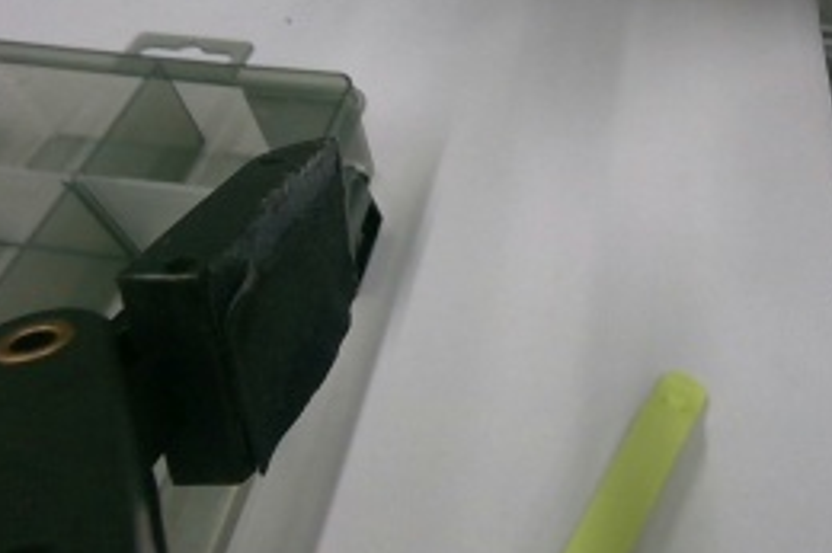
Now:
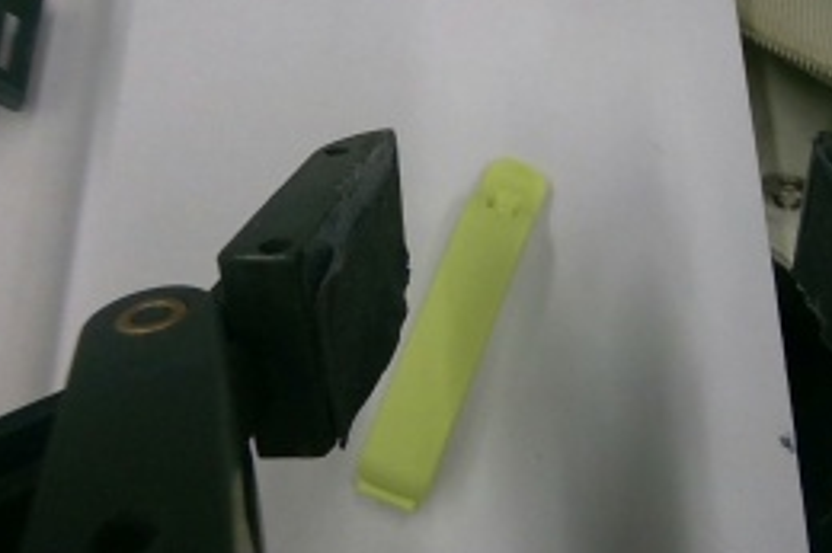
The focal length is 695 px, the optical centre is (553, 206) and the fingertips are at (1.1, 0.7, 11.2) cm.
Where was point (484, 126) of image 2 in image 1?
[662, 345]
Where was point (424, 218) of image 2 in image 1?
[611, 408]
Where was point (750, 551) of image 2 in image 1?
out of view
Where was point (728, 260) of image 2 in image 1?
out of view
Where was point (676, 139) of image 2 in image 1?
[806, 369]
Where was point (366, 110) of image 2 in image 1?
[577, 324]
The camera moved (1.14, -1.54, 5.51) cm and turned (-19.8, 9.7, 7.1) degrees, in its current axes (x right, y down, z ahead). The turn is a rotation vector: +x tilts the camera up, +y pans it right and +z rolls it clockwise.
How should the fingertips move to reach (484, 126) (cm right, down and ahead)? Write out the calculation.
In image 1: (662, 345)
Lens distortion: small
Without the rotation = (662, 345) rotated by (19.8, -9.7, -7.1) degrees = (543, 95)
Shift in x = 543 - 484 = 59 px
Pixels from centre = 543 - 553 = -10 px
Depth = (focal length · move right - pixels from centre · move ahead) / shift = (695 · 1.14 - (-10) · 5.51) / 59 = (792.3 - (-55.1)) / 59 = 847.4 / 59 = 14.4 cm
Right of the camera = (x - centre x) · depth / focal length = (484 - 553) · 14.4 / 695 = -1.4 cm
Down from the camera = (y - centre y) · depth / focal length = (126 - 206) · 14.4 / 695 = -1.7 cm
From the fingertips = (right, down, depth) - fingertips = (-1.4, -1.7, 14.4) - (1.1, 0.7, 11.2) = (-2.5, -2.4, 3.2) cm
Would closing now pinch that exact spot? no
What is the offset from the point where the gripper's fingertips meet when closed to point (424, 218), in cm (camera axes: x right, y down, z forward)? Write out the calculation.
In image 1: (611, 408)
Lens distortion: small
Without the rotation = (611, 408) rotated by (19.8, -9.7, -7.1) degrees = (501, 161)
Shift in x = 501 - 424 = 77 px
Pixels from centre = 501 - 553 = -52 px
Depth = (focal length · move right - pixels from centre · move ahead) / shift = (695 · 1.14 - (-52) · 5.51) / 77 = (792.3 - (-286.52)) / 77 = 1078.82 / 77 = 14.0 cm
Right of the camera = (x - centre x) · depth / focal length = (424 - 553) · 14.0 / 695 = -2.6 cm
Down from the camera = (y - centre y) · depth / focal length = (218 - 206) · 14.0 / 695 = 0.2 cm
From the fingertips = (right, down, depth) - fingertips = (-2.6, 0.2, 14.0) - (1.1, 0.7, 11.2) = (-3.7, -0.5, 2.8) cm
Would closing now pinch that exact spot? no
